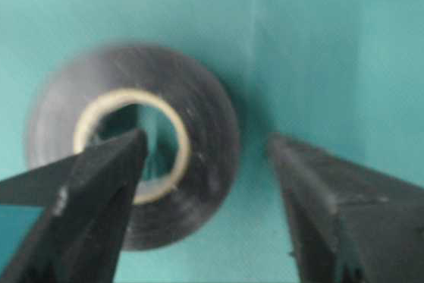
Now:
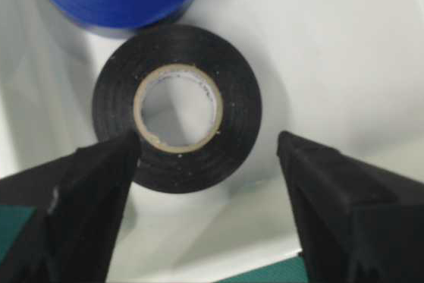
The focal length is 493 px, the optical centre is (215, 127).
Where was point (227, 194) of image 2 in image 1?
out of view
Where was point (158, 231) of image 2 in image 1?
out of view
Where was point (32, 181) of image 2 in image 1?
on the gripper
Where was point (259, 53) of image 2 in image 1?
out of view
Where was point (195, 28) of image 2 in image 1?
out of view
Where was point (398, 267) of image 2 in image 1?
on the gripper
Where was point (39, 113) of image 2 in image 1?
out of view
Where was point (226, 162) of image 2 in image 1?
moved
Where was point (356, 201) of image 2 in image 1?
on the gripper
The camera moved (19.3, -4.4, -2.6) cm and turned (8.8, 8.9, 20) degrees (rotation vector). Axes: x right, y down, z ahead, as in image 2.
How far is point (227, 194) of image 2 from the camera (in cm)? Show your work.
In image 1: out of view, so can't triangulate
Depth ≈ 22.3 cm
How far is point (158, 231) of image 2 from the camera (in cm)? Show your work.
In image 1: out of view, so can't triangulate
Depth ≈ 21.0 cm
